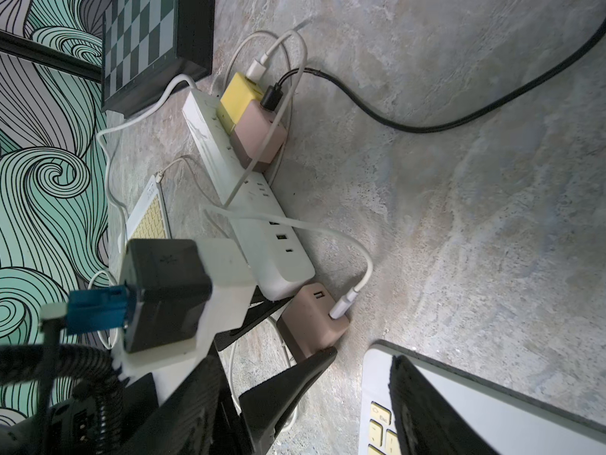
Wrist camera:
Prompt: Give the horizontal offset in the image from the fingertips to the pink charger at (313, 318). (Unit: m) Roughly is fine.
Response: From here, 0.01 metres to the right.

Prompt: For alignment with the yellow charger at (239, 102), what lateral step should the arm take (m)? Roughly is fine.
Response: 0.06 metres to the left, more or less.

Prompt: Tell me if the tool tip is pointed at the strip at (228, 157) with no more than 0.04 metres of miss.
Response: No.

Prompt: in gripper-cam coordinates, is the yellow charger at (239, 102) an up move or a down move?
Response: Up, in its own frame.

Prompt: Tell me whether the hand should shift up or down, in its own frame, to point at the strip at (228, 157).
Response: The gripper should go up.

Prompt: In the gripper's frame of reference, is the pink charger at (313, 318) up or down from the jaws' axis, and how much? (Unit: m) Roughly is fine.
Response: It's 0.05 metres down.

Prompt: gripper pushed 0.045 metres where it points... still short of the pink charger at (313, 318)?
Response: Yes.

